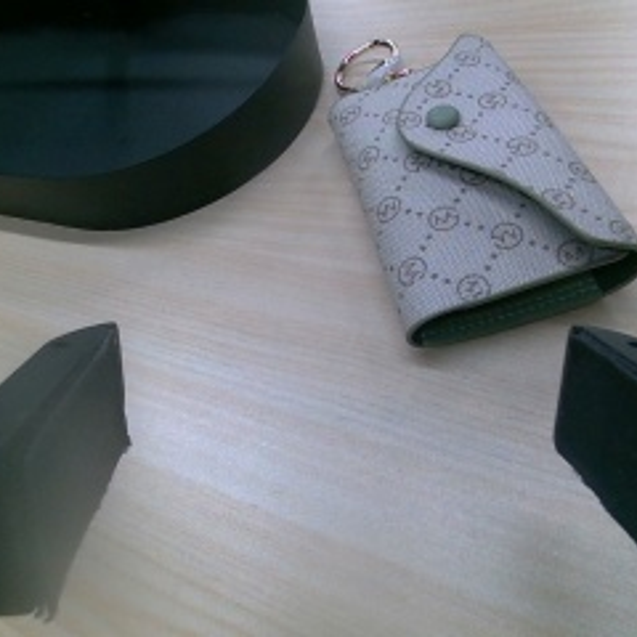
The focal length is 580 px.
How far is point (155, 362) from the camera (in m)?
0.190
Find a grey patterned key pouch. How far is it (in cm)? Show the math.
Pixel: (505, 240)
Edge pixels: (378, 245), (569, 148)
Apparent size = √((569 − 378)² + (245 − 148)²) = 214 px
Real size ≈ 6.0 cm
Depth = focal length × real size ÷ apparent size = 580 × 6.0 ÷ 214 = 16.3 cm
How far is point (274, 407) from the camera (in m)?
0.170
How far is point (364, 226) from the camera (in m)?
0.199
